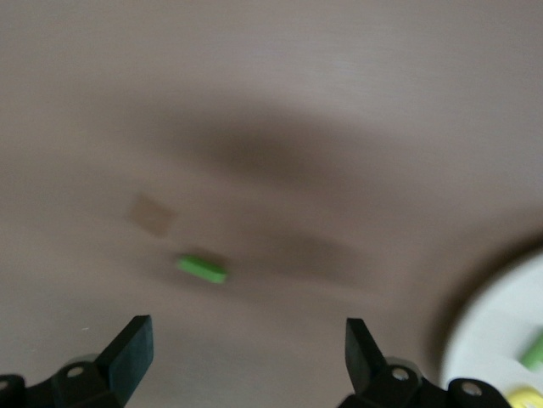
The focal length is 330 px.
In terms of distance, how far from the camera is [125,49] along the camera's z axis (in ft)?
0.648

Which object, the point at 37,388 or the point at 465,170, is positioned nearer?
the point at 37,388

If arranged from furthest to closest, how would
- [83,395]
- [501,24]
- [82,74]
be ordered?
[82,74]
[501,24]
[83,395]

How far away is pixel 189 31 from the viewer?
0.629 ft

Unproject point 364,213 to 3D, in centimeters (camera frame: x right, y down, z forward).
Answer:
(5.9, 0.5, 21.5)

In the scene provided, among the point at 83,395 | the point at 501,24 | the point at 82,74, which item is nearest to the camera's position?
the point at 83,395

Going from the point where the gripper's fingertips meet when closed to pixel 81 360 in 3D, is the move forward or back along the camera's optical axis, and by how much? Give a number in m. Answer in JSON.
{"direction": "back", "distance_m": 0.053}

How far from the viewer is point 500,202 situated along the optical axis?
20.4 centimetres

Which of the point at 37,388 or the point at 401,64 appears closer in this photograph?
the point at 37,388

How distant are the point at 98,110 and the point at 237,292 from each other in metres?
0.155

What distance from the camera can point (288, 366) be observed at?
257 mm

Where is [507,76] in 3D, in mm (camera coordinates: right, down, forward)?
(132, -73, 184)

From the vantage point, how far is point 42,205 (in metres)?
0.234

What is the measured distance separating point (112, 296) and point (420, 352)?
236 mm

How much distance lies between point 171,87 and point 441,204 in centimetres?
18.5

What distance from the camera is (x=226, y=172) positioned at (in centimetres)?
21.5

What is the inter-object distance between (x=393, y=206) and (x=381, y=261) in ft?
0.129

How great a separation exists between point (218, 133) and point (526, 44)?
18.1 cm

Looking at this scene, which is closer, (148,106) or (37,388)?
(37,388)

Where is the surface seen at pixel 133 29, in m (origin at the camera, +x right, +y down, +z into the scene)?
(-0.083, -0.105, 0.194)

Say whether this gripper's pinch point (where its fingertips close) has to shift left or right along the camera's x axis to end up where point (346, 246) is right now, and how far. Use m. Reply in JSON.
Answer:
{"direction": "right", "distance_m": 0.060}

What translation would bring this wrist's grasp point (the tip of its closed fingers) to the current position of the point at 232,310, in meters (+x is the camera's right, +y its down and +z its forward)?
(-0.020, 0.019, 0.082)

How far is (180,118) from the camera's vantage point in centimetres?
20.7

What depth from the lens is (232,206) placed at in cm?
22.2

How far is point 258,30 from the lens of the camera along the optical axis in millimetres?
188

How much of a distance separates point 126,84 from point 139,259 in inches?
4.77

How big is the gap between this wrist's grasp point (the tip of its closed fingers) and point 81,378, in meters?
0.079
